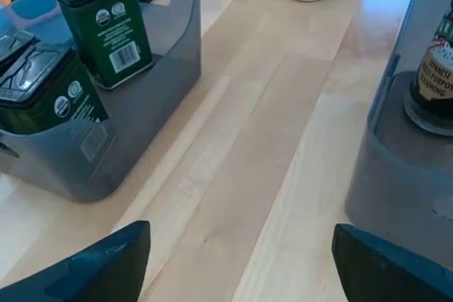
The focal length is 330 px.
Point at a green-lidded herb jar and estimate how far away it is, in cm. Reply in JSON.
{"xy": [43, 95], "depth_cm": 19.3}
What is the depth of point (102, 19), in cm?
25.8
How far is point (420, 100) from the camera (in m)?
0.239
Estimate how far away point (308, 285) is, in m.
0.192
